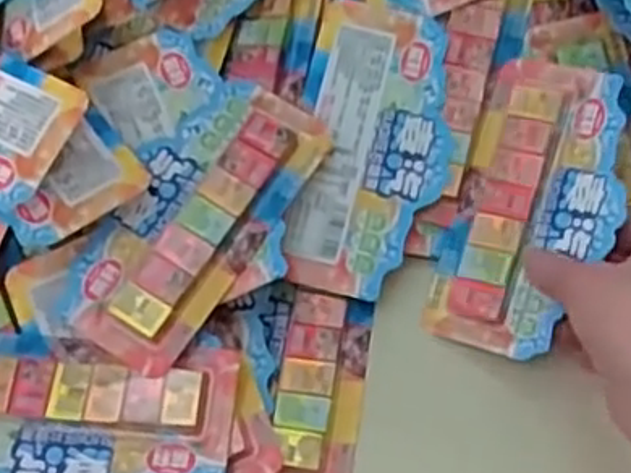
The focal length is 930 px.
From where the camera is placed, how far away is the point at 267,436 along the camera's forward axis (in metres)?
0.431

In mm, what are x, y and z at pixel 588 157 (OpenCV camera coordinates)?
(131, -38, 441)

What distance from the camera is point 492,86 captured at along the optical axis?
47.0cm

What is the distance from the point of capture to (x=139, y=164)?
0.442 metres

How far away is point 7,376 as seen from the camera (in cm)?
42.8

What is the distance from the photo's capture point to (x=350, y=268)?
1.485ft

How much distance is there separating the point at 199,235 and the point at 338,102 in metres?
0.098

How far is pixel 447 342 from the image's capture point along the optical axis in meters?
0.446

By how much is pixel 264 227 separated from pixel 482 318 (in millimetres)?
112

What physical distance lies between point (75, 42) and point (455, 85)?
189mm

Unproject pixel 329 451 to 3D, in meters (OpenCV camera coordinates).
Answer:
(0.006, 0.100, 0.433)

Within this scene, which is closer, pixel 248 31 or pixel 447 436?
pixel 447 436

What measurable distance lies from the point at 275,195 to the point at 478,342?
0.120m

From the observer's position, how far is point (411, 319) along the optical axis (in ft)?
1.490

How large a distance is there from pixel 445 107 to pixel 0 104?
0.214 metres

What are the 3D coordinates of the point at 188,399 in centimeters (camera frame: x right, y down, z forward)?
(-5.7, 7.3, 42.1)

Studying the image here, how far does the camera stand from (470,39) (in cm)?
46.9

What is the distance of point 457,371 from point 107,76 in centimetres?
22.8

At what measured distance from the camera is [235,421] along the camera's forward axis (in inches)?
16.75
